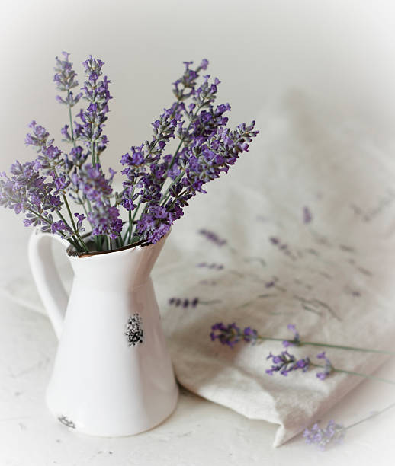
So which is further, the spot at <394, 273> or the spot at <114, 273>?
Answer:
spot at <394, 273>
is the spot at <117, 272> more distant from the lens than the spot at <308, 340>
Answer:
no
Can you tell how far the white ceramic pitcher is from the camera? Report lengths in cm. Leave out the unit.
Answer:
49.3
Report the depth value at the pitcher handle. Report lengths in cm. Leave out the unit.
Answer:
53.5
